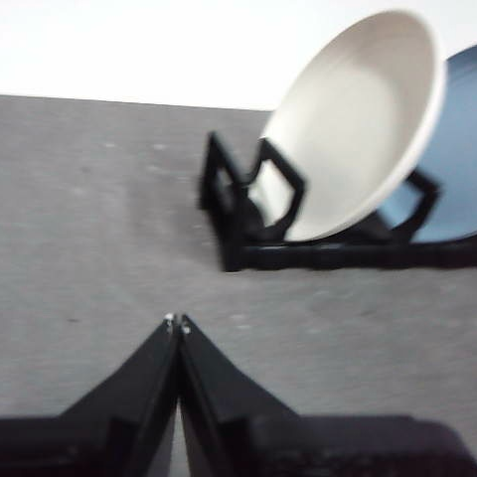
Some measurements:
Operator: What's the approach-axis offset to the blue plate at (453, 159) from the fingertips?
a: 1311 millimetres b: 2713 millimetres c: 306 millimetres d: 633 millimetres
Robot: c
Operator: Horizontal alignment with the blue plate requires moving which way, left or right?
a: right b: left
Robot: a
